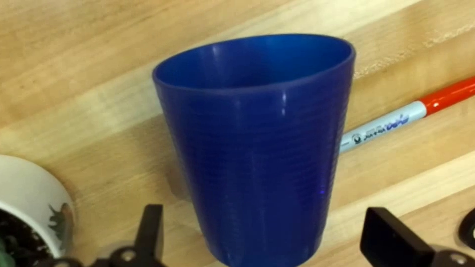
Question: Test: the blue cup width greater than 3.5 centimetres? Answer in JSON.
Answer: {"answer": true}

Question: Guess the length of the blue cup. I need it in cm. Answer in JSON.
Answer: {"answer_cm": 10.9}

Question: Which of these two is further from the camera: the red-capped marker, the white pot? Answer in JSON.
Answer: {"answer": "red-capped marker"}

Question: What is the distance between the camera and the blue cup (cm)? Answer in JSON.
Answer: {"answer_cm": 13.6}

